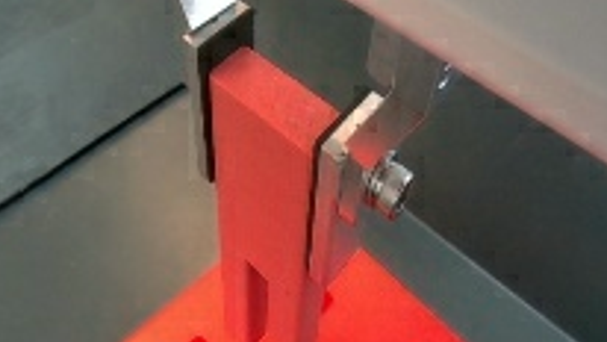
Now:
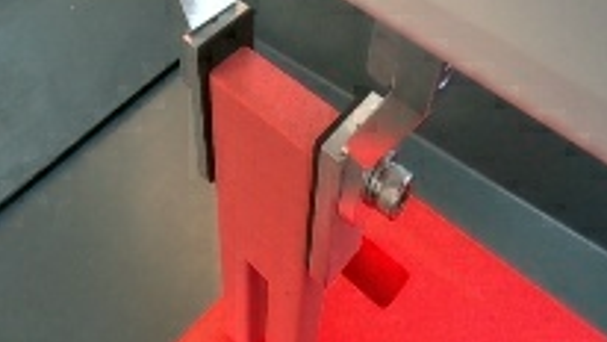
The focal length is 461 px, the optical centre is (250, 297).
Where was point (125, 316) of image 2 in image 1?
[97, 313]
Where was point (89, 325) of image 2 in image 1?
[66, 318]
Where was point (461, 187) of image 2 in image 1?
[402, 229]
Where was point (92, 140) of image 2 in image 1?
[84, 156]
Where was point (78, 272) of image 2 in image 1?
[60, 271]
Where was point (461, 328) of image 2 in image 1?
out of view
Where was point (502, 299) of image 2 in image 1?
[407, 326]
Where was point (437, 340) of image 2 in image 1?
out of view
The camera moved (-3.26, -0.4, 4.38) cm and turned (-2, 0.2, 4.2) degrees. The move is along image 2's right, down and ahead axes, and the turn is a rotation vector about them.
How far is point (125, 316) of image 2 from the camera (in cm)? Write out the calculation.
Same point in image 1: (97, 313)
Lens distortion: small
Without the rotation = (97, 313) rotated by (2, -0.2, -4.2) degrees = (96, 308)
Disparity in x = 96 − 125 = -29 px
Pixels from centre = 96 − 250 = -154 px
Depth = (focal length × move right − pixels from centre × move ahead) / disparity = (461 × (-3.26) − (-154) × 4.38) / (-29) = (-1502.86 − (-674.52)) / (-29) = -828.34 / (-29) = 28.6 cm
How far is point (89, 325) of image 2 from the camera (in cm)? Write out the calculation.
Same point in image 1: (66, 318)
Lens distortion: small, but non-square pixels can throw off triangulation
Estimated depth ≈ 28.8 cm
